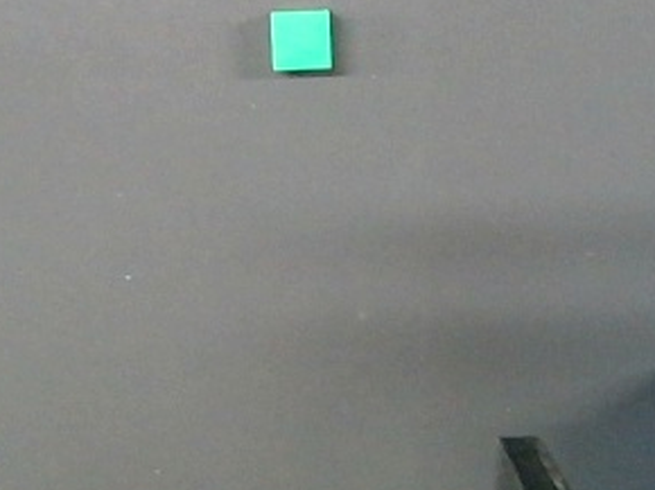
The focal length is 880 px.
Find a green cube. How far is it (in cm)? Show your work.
Location: (301, 35)
Endpoints: (272, 40), (333, 40)
Size in the image = 333 - 272 = 61 px
True size ≈ 3.7 cm
Distance = focal length * true size / size in the image = 880 * 3.7 / 61 = 53.4 cm
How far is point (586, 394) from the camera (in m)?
0.59
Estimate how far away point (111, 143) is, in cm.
56.8
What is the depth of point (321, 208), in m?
0.57
